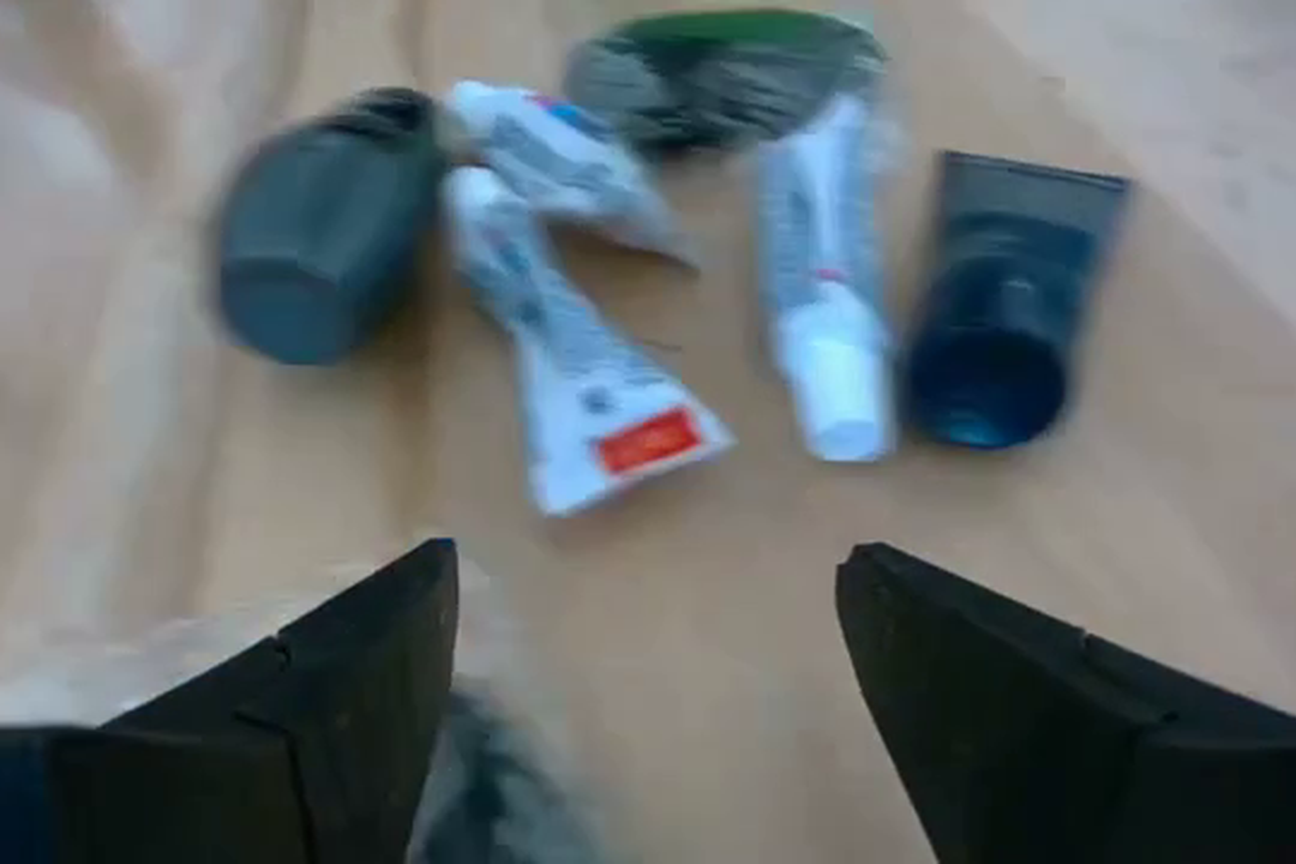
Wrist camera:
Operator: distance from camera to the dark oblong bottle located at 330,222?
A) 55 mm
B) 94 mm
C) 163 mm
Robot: C)
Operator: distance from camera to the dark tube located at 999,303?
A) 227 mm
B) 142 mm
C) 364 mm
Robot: B)
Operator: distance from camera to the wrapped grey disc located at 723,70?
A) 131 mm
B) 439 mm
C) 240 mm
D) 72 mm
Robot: C)
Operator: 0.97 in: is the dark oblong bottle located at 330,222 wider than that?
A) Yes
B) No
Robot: A)
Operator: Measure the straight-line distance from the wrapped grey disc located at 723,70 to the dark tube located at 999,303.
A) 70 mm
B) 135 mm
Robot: B)
